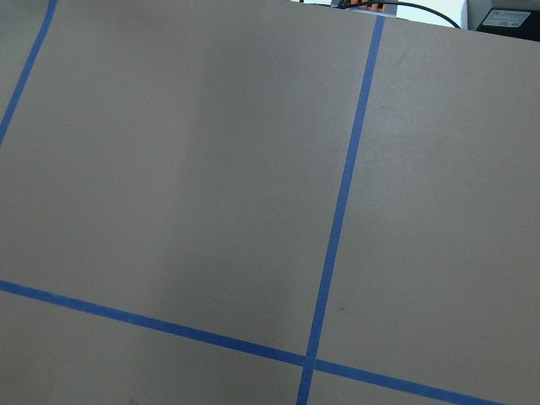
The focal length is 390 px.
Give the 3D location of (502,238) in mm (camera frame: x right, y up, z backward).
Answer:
(239, -38, -399)

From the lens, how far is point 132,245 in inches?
16.31

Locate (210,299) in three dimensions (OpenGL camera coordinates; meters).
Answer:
(-0.061, -0.100, -0.398)

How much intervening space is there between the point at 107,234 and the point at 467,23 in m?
0.568

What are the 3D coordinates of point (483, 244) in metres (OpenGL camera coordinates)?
(0.218, -0.044, -0.399)

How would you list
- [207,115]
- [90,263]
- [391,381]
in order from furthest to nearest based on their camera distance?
[207,115], [90,263], [391,381]

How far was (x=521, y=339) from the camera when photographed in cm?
37.6

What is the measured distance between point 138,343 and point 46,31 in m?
0.393

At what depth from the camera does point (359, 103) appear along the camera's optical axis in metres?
0.441

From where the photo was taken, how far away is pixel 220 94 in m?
0.451

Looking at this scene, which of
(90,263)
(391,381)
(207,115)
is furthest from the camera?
(207,115)

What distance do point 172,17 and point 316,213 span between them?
300 mm

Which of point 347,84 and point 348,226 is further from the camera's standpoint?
point 347,84

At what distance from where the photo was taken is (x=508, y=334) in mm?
378

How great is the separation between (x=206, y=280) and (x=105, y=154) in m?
0.184

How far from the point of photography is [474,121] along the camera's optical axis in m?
0.429

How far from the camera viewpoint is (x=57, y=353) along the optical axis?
1.286ft

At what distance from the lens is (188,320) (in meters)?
0.394

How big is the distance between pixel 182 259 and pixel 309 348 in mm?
157

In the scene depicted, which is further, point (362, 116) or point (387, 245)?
point (362, 116)

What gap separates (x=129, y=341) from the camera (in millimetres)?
392

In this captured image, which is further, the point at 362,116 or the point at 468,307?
the point at 362,116

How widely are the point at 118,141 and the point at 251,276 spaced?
0.215 m
